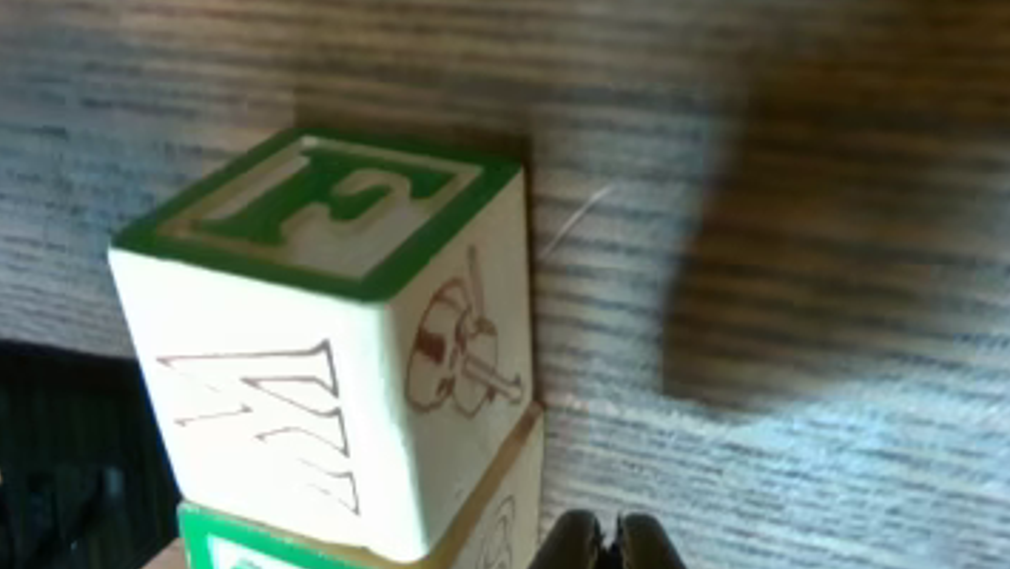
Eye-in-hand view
**Question:** Tell me how wide the lettered block located at (322, 277) is. Use meters.
**Answer:** 0.039 metres

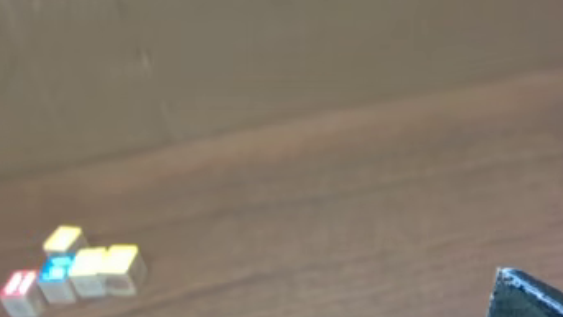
**Question:** Tell me how wide the pale block located at (122, 271) is. Use meters.
**Answer:** 0.040 metres

